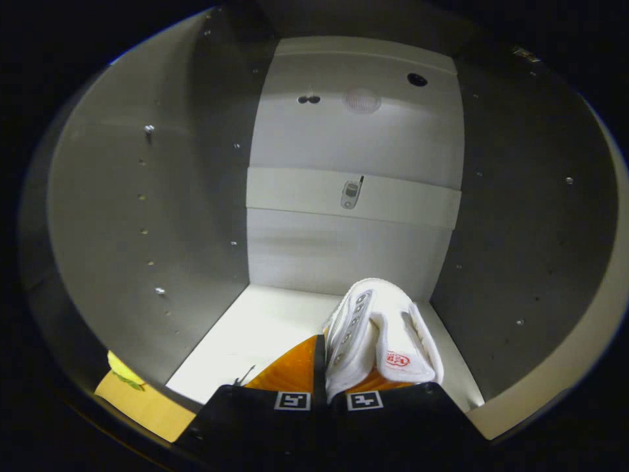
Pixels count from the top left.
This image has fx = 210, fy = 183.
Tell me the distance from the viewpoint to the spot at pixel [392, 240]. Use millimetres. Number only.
313

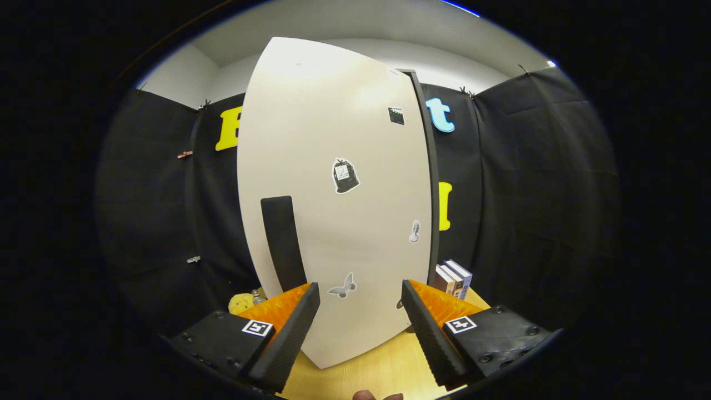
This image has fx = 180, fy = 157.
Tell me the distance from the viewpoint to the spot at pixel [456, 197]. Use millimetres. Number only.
889

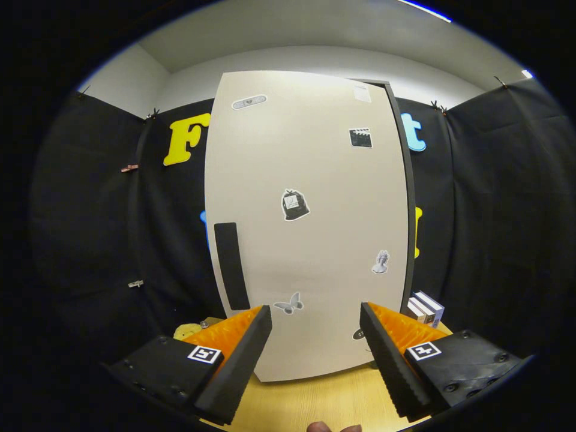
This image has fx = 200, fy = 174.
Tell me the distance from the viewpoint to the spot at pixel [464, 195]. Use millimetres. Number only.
680

